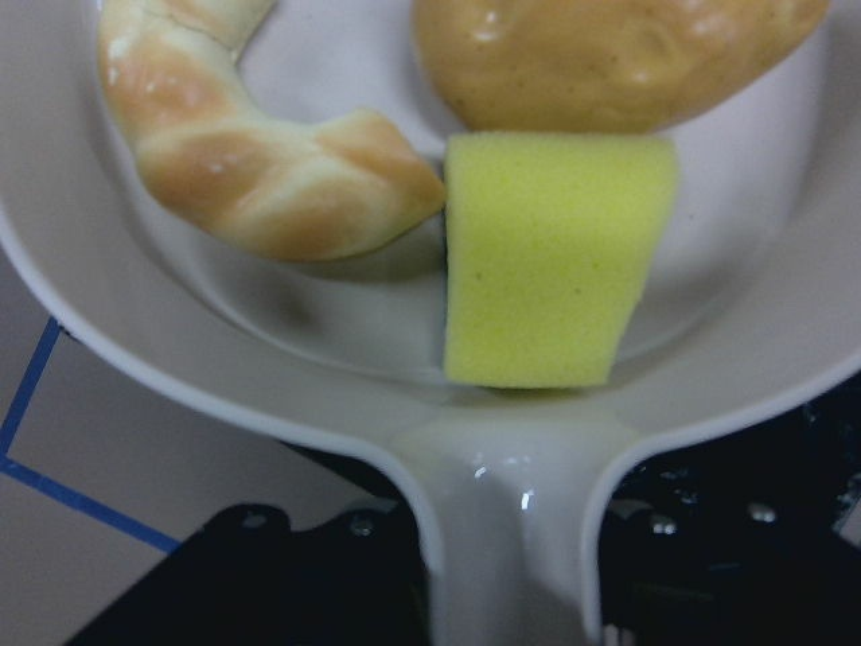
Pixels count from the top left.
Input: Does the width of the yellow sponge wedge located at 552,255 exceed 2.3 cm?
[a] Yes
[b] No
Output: a
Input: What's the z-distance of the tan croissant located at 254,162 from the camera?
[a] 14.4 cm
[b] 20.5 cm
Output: a
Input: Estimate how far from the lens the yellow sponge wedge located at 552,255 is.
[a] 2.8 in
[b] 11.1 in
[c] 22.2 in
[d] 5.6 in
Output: d
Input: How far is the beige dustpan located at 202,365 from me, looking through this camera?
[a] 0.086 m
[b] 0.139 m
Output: b
